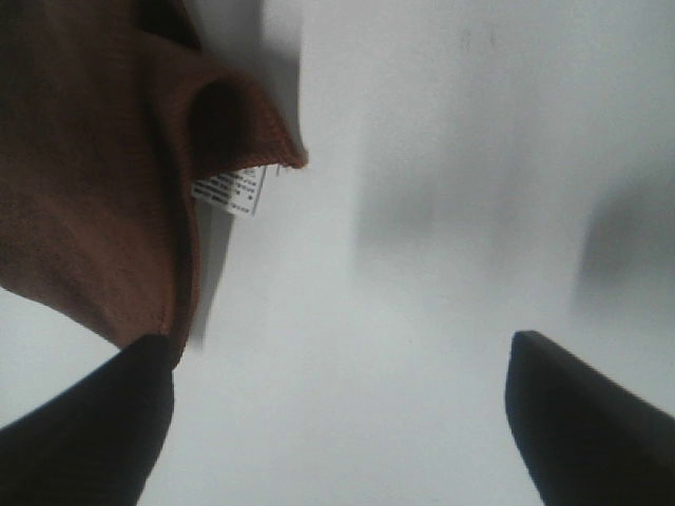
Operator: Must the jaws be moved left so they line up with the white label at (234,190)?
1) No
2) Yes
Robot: 2)
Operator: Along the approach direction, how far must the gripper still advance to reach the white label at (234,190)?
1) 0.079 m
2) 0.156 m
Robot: 1)
